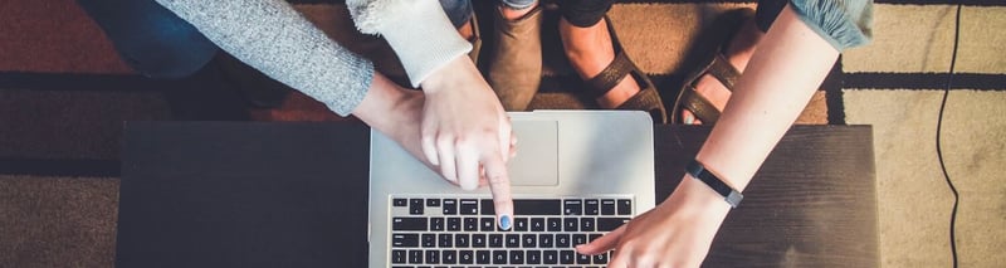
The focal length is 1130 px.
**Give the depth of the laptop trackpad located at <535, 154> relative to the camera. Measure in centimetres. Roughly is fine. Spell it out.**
one hundred twenty-seven centimetres

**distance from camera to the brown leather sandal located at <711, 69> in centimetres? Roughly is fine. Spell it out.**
one hundred eighty centimetres

